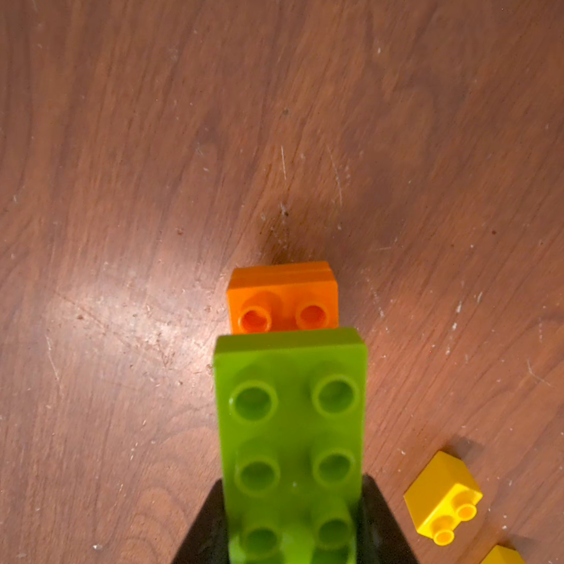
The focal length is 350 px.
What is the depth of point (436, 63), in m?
0.117
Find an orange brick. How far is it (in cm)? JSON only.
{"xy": [284, 298], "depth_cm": 10.4}
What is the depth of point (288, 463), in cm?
7.9
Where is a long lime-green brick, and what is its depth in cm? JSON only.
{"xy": [292, 428], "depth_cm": 7.7}
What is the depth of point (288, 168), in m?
0.126
